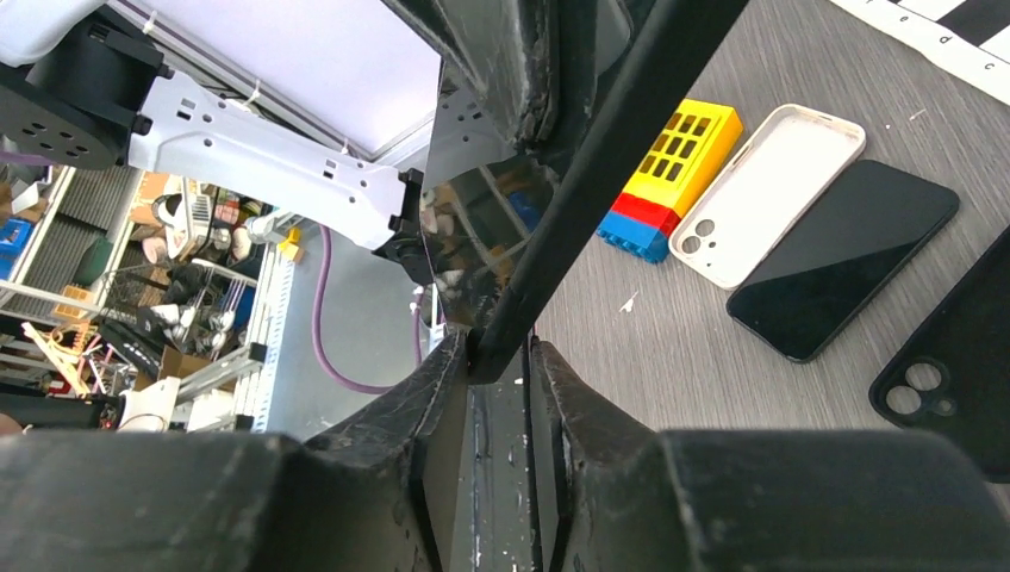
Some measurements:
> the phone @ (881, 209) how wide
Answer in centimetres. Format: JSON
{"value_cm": 7.2}
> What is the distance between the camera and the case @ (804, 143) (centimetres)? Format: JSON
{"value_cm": 39.8}
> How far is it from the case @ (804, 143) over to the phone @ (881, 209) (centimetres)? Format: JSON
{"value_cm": 8.1}
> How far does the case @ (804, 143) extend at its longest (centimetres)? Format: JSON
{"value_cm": 15.2}
